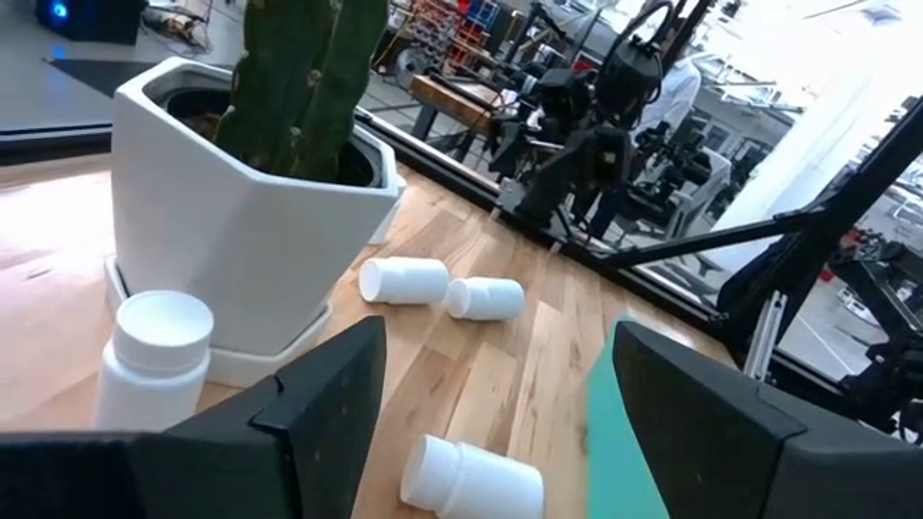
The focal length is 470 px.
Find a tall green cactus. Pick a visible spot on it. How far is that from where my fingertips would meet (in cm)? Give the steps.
Where the fingertips would meet: at (508, 345), depth ≈ 11.0 cm
Tall green cactus: at (299, 80), depth ≈ 20.9 cm
Forward = object depth − fingertip depth = 20.9 − 11.0 = 9.9 cm
Right of the fingertips ≈ -8.4 cm
Down from the fingertips ≈ -10.2 cm
Distance = √(forward² + right² + down²) = √(9.9² + (-8.4)² + (-10.2)²) = 16.5 cm
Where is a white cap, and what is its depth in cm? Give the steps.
Pixel: (165, 322)
Edges: (156, 371), (169, 291)
Span in pixels = √((169 − 156)² + (371 − 291)²) = 81 px
Actual span ≈ 3.5 cm
Distance from the camera = focal length × actual span / span in pixels = 470 × 3.5 / 81 = 20.3 cm
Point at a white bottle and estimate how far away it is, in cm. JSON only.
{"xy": [155, 352], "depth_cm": 18.3}
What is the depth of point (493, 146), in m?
0.627
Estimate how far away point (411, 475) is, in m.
0.249
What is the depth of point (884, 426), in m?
0.753
